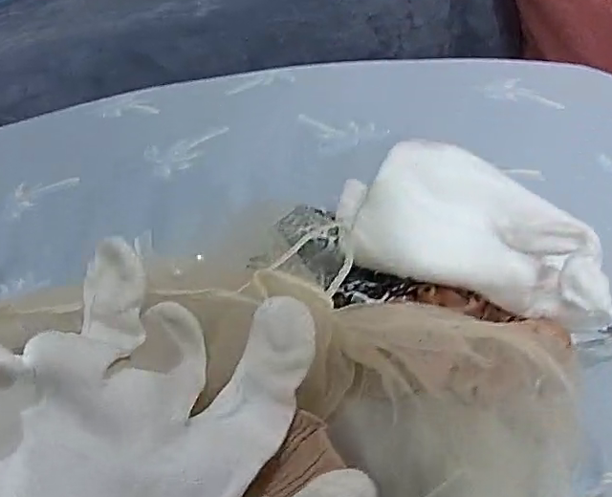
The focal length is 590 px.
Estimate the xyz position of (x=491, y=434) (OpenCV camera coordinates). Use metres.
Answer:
(0.047, 0.042, 0.136)

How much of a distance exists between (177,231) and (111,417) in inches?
6.31

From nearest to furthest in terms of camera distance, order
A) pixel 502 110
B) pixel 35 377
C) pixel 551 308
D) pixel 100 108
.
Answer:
pixel 35 377 < pixel 551 308 < pixel 502 110 < pixel 100 108

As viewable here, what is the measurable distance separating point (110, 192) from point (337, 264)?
0.163m

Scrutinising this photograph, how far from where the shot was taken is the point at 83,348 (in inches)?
5.38

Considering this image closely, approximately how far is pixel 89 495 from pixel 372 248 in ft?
0.414

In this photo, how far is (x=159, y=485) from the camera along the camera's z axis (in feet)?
0.411

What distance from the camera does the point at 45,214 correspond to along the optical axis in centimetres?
31.2

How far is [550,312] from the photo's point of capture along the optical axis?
0.602 ft

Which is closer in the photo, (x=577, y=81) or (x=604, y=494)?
(x=604, y=494)

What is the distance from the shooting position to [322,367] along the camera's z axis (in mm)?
163

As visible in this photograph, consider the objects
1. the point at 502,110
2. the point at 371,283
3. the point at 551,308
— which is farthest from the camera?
the point at 502,110

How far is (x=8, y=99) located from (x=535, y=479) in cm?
51.6

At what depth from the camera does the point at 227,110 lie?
36.1cm

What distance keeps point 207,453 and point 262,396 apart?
0.025 meters

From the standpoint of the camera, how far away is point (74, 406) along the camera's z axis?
12.9 centimetres

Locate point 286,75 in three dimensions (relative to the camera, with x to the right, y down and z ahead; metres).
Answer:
(-0.008, -0.115, 0.386)

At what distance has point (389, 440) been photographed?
0.143 m

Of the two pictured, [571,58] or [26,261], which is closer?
[26,261]

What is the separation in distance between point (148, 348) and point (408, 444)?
2.88 inches

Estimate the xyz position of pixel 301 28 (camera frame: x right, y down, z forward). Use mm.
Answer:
(7, -220, 567)

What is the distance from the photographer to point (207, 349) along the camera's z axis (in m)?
0.173

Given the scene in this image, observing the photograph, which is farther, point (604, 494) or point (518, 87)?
point (518, 87)
